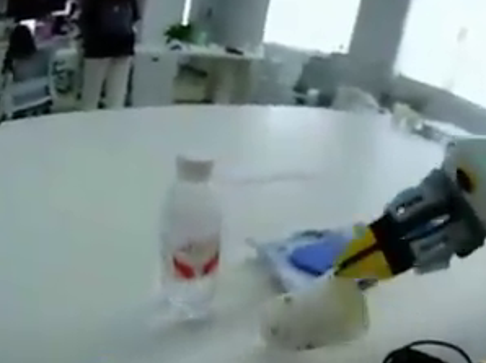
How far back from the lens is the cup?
29.4 cm.
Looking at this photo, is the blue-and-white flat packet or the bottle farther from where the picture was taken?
The blue-and-white flat packet.
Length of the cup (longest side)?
10.0 cm.
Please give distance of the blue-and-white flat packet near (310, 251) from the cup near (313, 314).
19.8 cm.
